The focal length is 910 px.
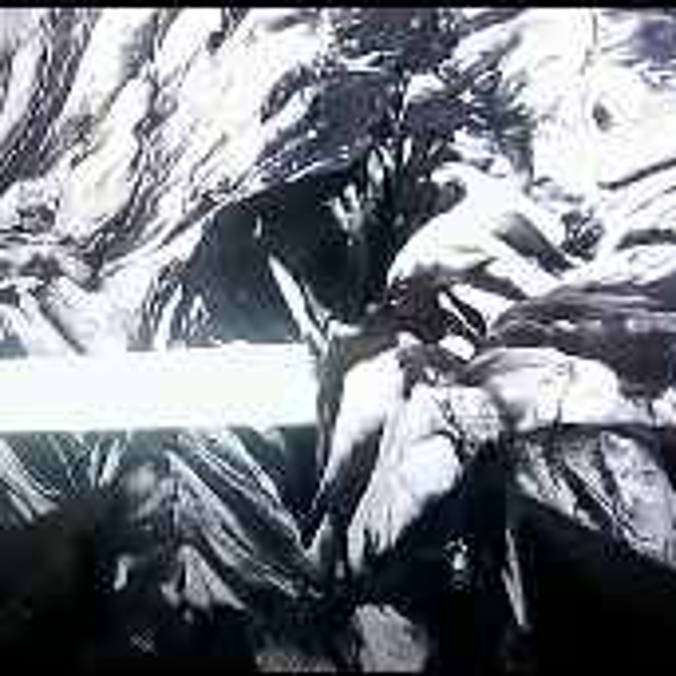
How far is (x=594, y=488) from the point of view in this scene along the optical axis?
0.294 metres

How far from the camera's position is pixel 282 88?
290 mm

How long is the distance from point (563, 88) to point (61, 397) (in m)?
0.196

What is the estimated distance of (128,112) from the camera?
300mm

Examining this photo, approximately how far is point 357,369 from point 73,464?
112 mm

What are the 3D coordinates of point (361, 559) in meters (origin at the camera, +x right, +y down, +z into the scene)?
(0.008, 0.077, 0.313)

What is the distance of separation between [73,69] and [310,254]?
100 mm

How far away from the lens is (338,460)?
0.308 meters

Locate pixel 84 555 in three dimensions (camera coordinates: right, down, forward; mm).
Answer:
(-41, 35, 142)

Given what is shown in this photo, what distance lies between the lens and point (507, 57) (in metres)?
0.278

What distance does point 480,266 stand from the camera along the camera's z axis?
11.39 inches

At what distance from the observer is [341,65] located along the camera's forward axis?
28.6cm

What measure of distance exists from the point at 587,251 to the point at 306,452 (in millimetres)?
112

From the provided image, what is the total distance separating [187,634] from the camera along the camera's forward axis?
33.0 centimetres

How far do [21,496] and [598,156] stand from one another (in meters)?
0.233

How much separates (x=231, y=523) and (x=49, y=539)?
0.190 metres

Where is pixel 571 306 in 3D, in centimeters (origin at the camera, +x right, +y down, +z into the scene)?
(7.2, -1.0, 28.7)

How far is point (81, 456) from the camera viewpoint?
325 millimetres
